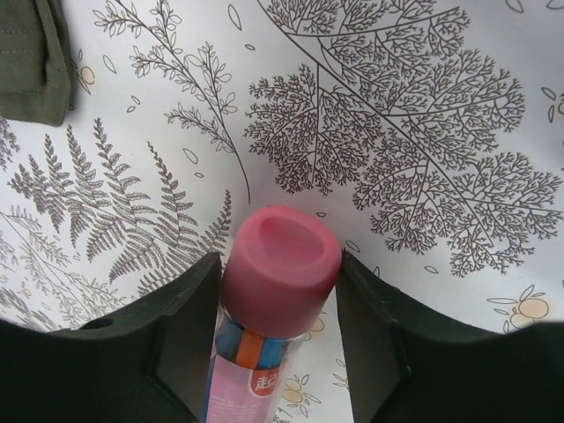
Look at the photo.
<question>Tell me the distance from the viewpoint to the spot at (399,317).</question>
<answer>0.079 meters.</answer>
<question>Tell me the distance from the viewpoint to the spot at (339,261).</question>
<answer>0.133 meters.</answer>
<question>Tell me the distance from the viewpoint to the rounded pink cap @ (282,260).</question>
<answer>0.125 meters.</answer>
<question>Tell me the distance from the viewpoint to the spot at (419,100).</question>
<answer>0.116 meters.</answer>
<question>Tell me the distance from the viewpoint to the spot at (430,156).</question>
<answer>0.123 meters.</answer>
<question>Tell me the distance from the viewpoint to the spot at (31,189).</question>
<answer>0.198 meters.</answer>
